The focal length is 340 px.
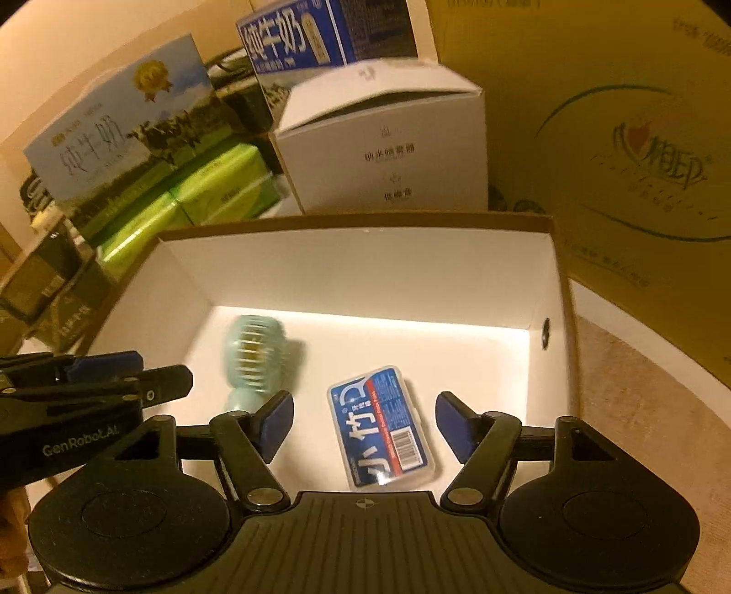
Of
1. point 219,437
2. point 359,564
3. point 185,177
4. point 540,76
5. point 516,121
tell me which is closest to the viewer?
point 359,564

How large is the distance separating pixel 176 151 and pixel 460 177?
39.0cm

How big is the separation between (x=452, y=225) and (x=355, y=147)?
0.08 m

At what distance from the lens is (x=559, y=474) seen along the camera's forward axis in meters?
0.06

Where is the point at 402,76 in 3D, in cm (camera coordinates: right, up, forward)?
(2.6, 16.3, 18.9)

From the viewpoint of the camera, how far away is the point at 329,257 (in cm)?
24.8

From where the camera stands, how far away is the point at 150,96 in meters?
0.31

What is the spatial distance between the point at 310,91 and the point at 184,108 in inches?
10.47

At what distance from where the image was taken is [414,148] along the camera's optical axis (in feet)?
0.63

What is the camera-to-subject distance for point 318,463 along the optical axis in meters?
0.24

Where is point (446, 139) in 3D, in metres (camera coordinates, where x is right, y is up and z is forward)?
(0.051, 0.110, 0.188)

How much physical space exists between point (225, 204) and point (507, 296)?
0.37 metres

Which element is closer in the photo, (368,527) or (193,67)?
(368,527)

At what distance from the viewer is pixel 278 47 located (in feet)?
0.96

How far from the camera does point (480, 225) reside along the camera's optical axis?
0.19 meters

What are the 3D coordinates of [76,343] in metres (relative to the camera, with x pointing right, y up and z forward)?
(-0.476, -0.045, 0.416)

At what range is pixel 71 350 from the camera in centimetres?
41.1

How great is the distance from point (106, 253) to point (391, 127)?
396mm

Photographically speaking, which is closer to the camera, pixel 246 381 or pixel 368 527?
pixel 368 527

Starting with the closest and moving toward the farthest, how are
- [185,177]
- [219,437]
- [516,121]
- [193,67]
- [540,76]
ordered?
[219,437] < [540,76] < [516,121] < [193,67] < [185,177]

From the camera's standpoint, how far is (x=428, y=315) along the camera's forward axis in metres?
0.28

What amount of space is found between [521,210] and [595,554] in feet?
0.98

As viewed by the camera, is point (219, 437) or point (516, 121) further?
point (516, 121)
